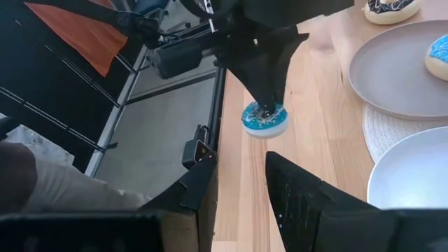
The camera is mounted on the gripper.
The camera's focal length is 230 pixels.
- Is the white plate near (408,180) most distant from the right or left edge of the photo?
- left
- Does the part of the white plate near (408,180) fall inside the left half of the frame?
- no
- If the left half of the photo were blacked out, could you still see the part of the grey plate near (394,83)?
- yes
